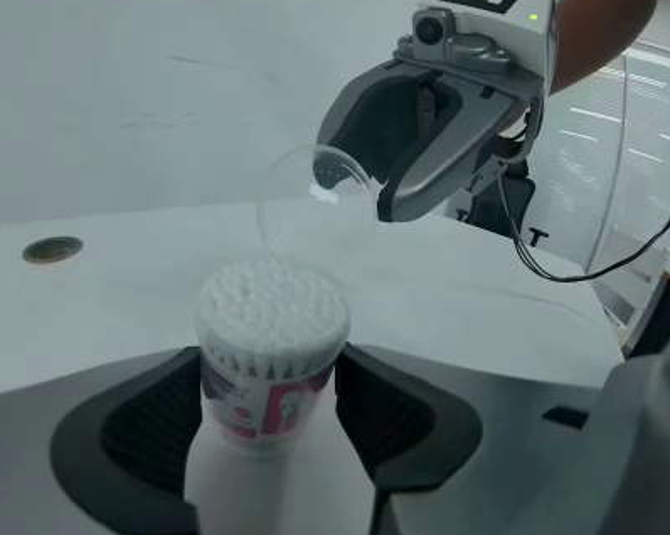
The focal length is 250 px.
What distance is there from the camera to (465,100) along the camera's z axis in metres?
0.121

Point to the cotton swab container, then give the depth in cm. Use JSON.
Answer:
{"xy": [270, 362], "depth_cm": 6.4}

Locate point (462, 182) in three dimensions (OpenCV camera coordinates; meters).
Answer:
(0.067, -0.041, 0.126)

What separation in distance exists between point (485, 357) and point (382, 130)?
0.653ft

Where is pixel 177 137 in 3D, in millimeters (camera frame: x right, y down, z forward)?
(-349, -294, 451)

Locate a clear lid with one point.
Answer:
(297, 212)

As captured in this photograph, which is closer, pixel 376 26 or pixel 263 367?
pixel 263 367

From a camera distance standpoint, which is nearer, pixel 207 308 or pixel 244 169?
pixel 207 308

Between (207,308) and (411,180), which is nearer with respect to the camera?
(207,308)

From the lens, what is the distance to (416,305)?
0.263 meters

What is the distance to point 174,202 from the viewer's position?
515 millimetres

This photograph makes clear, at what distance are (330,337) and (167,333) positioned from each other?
0.135 metres

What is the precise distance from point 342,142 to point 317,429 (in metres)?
0.161

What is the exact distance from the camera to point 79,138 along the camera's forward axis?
296mm

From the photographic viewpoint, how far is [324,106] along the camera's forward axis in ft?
2.379

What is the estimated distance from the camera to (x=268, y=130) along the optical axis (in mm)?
620

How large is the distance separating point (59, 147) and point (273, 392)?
0.603 m

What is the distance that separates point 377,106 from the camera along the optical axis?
151mm

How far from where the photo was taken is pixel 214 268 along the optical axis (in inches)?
9.31
